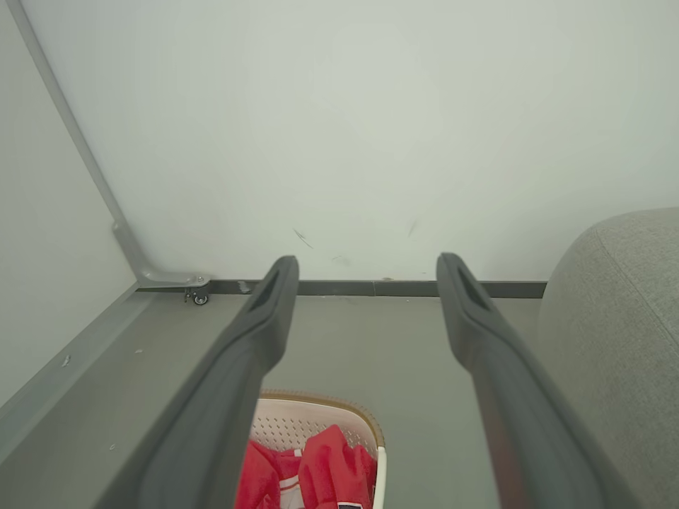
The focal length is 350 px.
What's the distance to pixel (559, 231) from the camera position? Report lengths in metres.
0.692 m
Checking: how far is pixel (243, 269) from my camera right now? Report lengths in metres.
0.958 m
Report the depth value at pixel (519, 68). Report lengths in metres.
0.574 m
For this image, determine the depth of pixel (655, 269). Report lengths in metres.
0.316 m
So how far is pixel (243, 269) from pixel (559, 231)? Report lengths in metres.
0.749 m
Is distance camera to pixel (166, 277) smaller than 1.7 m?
yes
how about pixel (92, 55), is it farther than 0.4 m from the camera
yes
